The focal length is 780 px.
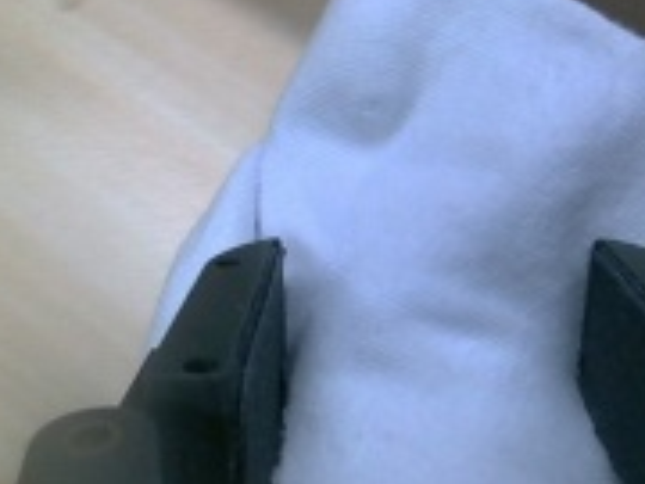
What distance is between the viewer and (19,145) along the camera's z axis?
0.153 meters

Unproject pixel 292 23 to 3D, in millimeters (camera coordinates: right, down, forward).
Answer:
(-6, -44, 158)

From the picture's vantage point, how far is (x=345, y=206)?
0.094 metres

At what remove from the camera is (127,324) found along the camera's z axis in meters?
0.135

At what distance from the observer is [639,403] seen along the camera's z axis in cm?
7.6

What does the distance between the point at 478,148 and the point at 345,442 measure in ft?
0.118

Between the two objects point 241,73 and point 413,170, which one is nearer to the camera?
point 413,170

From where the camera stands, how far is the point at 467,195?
0.286 feet

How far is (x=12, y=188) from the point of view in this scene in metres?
0.149

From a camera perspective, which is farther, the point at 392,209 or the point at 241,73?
the point at 241,73

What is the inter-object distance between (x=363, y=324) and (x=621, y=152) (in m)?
0.035

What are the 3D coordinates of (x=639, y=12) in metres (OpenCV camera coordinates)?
(0.055, -0.040, 0.132)

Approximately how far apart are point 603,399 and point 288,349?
36mm

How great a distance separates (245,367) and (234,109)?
0.089 meters

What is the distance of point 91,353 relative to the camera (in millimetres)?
133

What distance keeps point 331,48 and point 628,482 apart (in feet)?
0.198

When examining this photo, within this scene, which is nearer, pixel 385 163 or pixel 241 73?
pixel 385 163

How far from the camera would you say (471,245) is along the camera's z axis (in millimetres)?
86

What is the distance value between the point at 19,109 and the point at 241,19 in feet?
0.155

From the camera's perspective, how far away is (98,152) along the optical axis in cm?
15.0

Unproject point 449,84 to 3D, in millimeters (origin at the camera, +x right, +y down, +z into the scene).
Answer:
(15, -19, 92)
